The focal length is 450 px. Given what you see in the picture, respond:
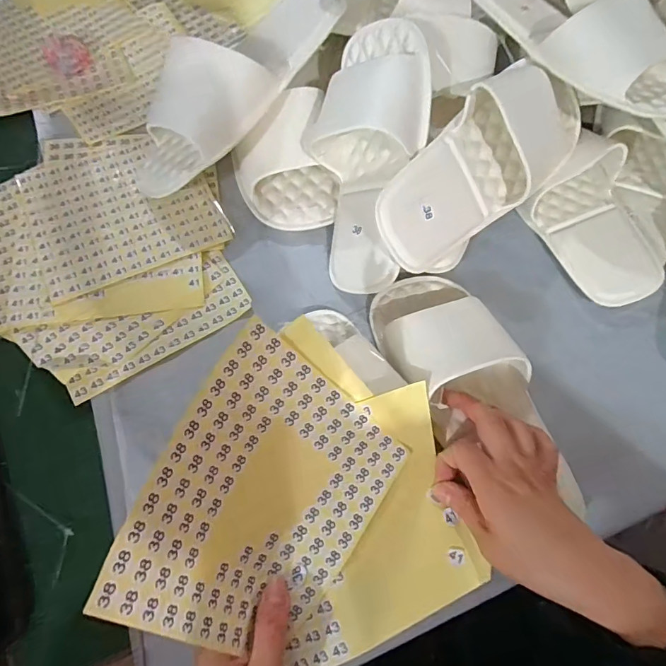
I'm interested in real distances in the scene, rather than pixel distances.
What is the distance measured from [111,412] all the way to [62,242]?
0.564 ft

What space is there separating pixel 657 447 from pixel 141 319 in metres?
0.45

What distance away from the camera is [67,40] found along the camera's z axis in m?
0.50

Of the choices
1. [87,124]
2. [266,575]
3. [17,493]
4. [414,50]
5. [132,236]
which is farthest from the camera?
[87,124]

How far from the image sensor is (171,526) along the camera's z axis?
23.7 cm

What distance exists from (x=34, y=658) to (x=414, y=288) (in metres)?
0.40

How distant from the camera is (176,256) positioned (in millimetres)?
416

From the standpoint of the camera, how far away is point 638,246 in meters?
0.42

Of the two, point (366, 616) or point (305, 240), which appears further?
point (305, 240)

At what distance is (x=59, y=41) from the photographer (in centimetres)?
49.0

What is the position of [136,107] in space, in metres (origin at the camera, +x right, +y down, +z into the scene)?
(-0.217, -0.249, 0.490)

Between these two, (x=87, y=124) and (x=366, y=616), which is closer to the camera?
(x=366, y=616)

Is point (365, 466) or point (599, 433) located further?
point (599, 433)

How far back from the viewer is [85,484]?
13.45 inches

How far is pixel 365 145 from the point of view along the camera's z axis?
408 millimetres

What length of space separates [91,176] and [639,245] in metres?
0.54

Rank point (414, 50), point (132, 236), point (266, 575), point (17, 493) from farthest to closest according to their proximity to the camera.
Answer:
1. point (132, 236)
2. point (414, 50)
3. point (17, 493)
4. point (266, 575)

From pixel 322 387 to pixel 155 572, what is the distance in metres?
0.14

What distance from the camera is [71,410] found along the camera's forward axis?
0.36 m

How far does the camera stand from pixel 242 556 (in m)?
0.28

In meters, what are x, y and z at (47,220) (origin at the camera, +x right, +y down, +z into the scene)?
(-0.272, -0.107, 0.422)

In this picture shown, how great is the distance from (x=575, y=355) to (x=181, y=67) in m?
0.43

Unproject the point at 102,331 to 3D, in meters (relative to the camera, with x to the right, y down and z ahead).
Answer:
(-0.201, -0.001, 0.389)
